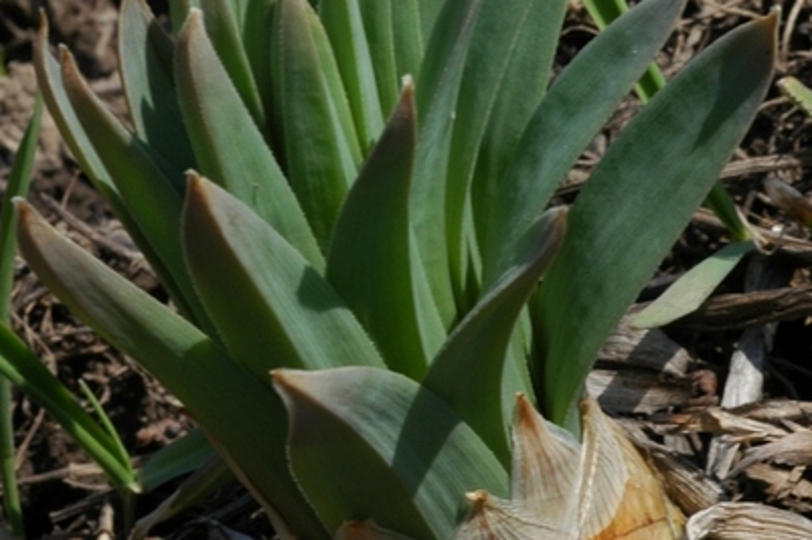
How far are the rosette of leaves located at (426, 298) and the green grass blade located at (3, 314) from each other? (Unit: cm) Roughly is fine. Tell me briefly.

Straight line: 11 cm.

Of the two, the green grass blade located at (3, 314) and the waxy blue-green leaf located at (642, 205), which one is farther back? Tell me briefly.

The green grass blade.

